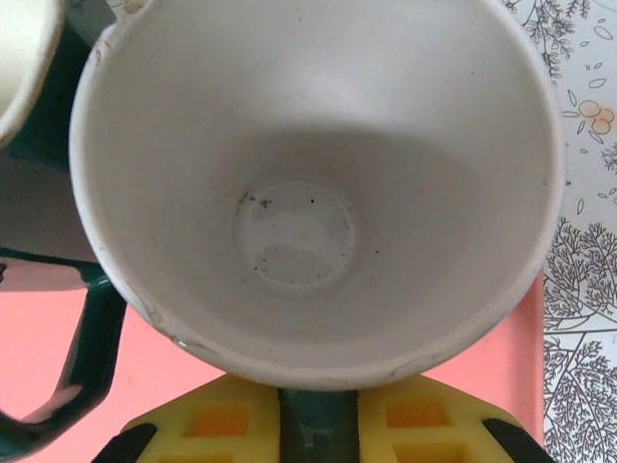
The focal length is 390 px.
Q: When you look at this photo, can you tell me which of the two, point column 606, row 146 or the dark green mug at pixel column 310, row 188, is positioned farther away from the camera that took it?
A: point column 606, row 146
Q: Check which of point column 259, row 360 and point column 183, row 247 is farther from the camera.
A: point column 183, row 247
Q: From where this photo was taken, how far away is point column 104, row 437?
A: 153 millimetres
